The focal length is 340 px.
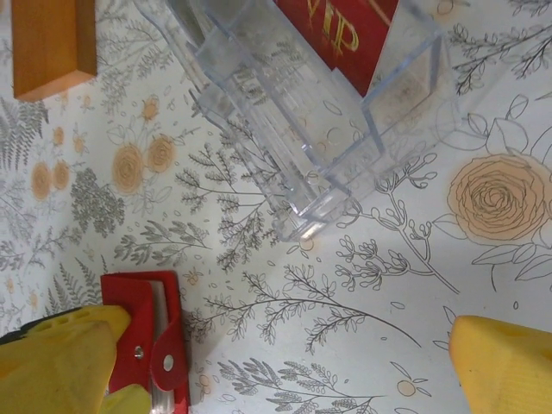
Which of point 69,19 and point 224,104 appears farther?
point 69,19

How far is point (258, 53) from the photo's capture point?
0.198m

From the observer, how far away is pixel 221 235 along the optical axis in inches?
9.00

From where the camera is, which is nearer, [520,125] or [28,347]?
[28,347]

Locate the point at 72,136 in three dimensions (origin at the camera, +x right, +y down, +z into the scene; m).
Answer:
(-0.200, -0.068, 0.323)

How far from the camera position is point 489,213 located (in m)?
0.150

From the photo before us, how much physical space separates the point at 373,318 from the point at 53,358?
0.147 meters

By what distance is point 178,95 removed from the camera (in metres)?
0.249

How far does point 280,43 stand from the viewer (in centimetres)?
19.6

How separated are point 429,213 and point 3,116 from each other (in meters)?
0.478

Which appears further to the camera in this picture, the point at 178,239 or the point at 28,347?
the point at 178,239

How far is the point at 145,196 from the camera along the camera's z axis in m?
0.268

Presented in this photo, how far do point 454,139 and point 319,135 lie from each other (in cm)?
6.9

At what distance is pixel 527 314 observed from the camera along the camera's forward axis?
0.468 feet

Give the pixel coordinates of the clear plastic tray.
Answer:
[285, 138]

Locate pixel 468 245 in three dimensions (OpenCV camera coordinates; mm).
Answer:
(88, 18, 154)

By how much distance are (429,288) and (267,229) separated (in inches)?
3.79

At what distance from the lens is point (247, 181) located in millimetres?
217
